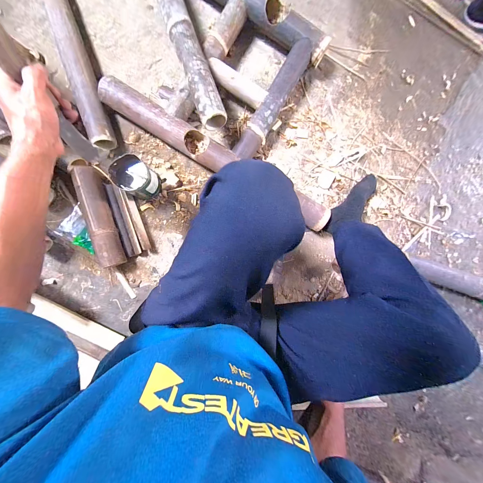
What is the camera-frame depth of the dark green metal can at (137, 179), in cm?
61.2
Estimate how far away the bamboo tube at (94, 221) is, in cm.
61.7
